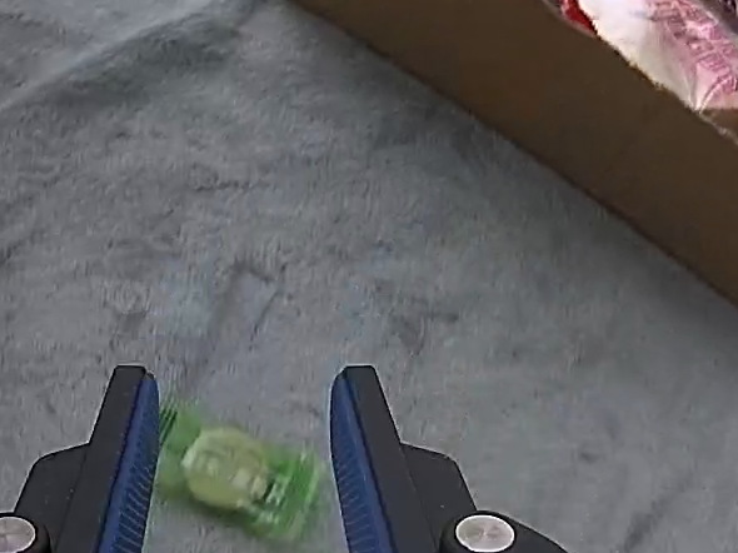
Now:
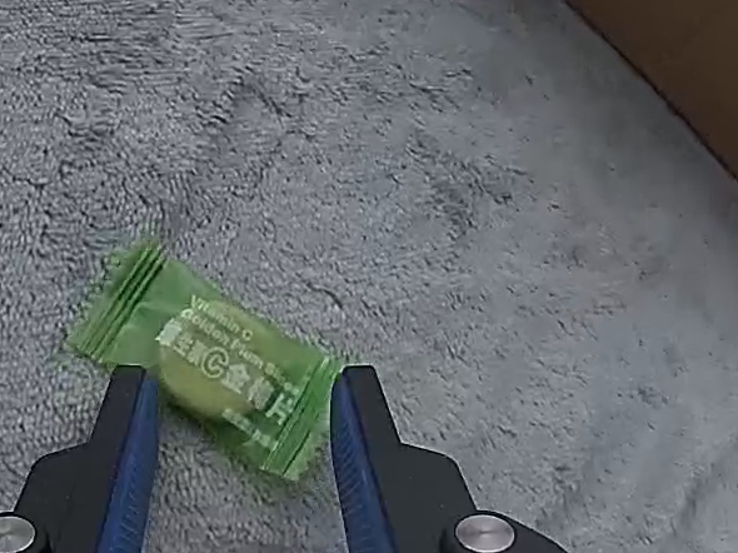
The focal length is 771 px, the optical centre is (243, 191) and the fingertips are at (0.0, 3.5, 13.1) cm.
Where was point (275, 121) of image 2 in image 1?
[264, 288]
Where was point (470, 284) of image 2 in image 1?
[424, 390]
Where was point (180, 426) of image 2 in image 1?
[202, 517]
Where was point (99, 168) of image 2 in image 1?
[138, 340]
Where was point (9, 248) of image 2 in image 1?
[80, 403]
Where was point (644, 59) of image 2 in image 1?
[586, 177]
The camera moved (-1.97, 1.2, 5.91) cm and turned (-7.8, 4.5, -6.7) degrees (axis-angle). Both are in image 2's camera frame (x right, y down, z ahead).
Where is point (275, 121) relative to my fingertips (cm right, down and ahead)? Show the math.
In image 1: (264, 288)
Lens distortion: small
Without the rotation = (264, 288) rotated by (7.8, -4.5, 6.7) degrees = (198, 181)
Parallax in x = 198 - 275 = -77 px
Pixels from centre = 198 - 243 = -45 px
Depth = (focal length · move right - pixels from centre · move ahead) / parallax = (771 · (-1.97) - (-45) · 5.91) / (-77) = (-1518.87 - (-265.95)) / (-77) = -1252.92 / (-77) = 16.3 cm
Right of the camera = (x - centre x) · depth / focal length = (275 - 243) · 16.3 / 771 = 0.7 cm
Down from the camera = (y - centre y) · depth / focal length = (121 - 191) · 16.3 / 771 = -1.5 cm
Offset = (right, down, depth) - fingertips = (0.7, -1.5, 16.3) - (0.0, 3.5, 13.1) = (0.7, -5.0, 3.2) cm
Is that point where the fingertips would close? no
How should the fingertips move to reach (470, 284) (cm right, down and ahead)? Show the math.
In image 1: (424, 390)
Lens distortion: small
Without the rotation = (424, 390) rotated by (7.8, -4.5, 6.7) degrees = (340, 295)
Parallax in x = 340 - 470 = -130 px
Pixels from centre = 340 - 243 = 97 px
Depth = (focal length · move right - pixels from centre · move ahead) / parallax = (771 · (-1.97) - 97 · 5.91) / (-130) = (-1518.87 - 573.27) / (-130) = -2092.14 / (-130) = 16.1 cm
Right of the camera ≈ 4.9 cm
Down from the camera ≈ 2.0 cm
Offset = (right, down, depth) - fingertips = (4.9, 2.0, 16.1) - (0.0, 3.5, 13.1) = (4.9, -1.5, 3.0) cm
Is that point where the fingertips would close? no
